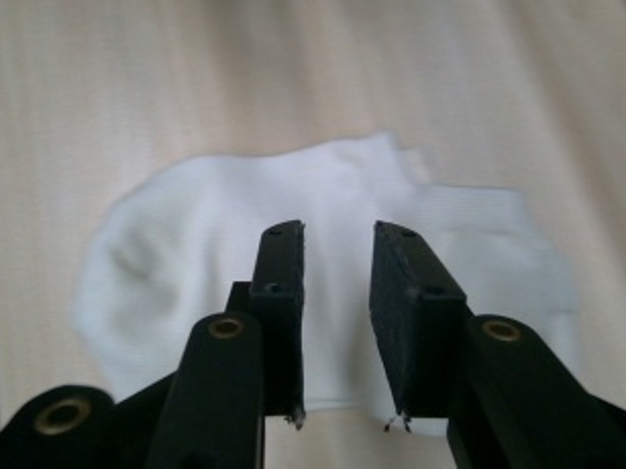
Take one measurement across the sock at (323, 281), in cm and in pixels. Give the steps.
Real size ≈ 8.9 cm
Opposite edges: (306, 149), (339, 406)
Apparent size = √((339 − 306)² + (406 − 149)²) = 259 px
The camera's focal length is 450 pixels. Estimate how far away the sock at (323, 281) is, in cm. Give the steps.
Depth = focal length × real size / apparent size = 450 × 8.9 / 259 = 15.5 cm
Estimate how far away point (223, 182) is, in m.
0.161
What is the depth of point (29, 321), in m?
0.153
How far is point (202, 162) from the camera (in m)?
0.163
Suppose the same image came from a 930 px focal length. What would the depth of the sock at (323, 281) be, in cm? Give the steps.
Depth = focal length × real size / apparent size = 930 × 8.9 / 259 = 32.0 cm
